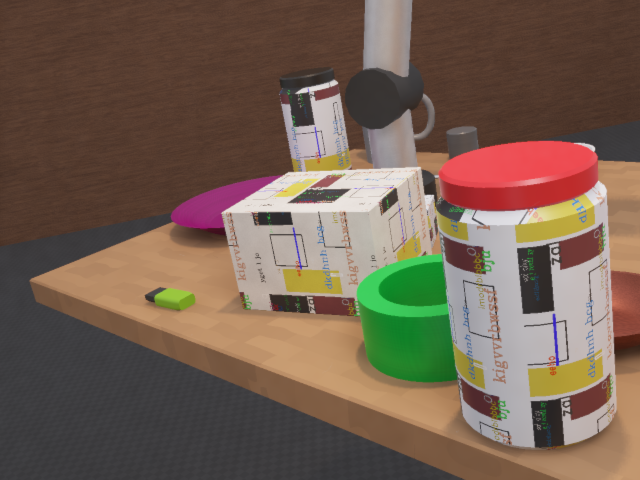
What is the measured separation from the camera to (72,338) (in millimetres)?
2874

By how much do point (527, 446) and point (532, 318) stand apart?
7.7cm

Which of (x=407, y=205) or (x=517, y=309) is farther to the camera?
(x=407, y=205)

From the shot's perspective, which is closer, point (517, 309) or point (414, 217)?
point (517, 309)

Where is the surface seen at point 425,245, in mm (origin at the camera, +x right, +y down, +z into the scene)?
(95, 5, 671)

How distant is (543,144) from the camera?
0.414m

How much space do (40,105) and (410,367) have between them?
13.232ft

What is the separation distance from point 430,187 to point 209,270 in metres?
0.257

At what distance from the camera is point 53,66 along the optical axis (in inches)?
159.59

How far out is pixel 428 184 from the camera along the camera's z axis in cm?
82.1

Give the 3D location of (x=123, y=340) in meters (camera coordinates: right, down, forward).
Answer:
(-0.728, 0.372, 2.775)

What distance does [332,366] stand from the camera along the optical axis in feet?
1.758

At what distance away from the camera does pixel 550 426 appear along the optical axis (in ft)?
1.299

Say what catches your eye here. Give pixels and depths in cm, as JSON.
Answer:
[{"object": "cylinder", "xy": [461, 140], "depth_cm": 98.5}]

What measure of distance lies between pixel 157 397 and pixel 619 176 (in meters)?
1.800

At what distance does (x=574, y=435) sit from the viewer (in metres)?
0.399

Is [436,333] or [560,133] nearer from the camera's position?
[436,333]

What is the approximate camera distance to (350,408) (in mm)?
495
